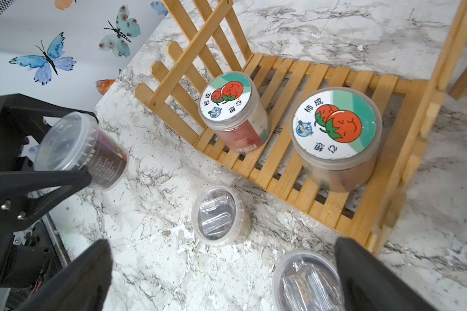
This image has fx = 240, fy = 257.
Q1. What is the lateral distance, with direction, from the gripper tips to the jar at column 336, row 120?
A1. Right by 11.8 cm

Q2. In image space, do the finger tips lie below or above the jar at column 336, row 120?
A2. Below

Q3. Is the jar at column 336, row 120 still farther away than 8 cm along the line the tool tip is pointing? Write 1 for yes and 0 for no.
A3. 1

